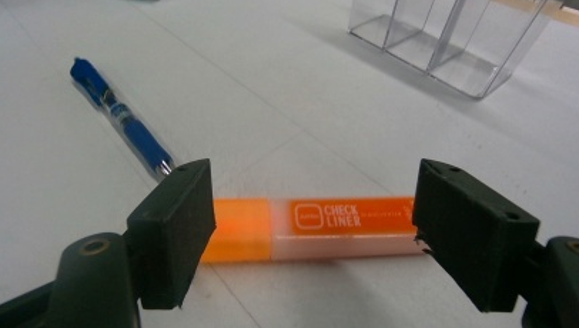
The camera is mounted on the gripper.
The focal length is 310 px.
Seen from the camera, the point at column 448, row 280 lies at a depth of 13.8cm.
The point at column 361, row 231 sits 13.3cm from the camera.
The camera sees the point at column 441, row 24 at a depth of 21.5cm.
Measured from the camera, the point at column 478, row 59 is 20.8cm away.
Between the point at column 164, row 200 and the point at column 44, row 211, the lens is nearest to the point at column 164, row 200.
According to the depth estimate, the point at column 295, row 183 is 16.9cm from the camera.
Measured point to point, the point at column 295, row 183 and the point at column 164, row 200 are 10.2cm apart.
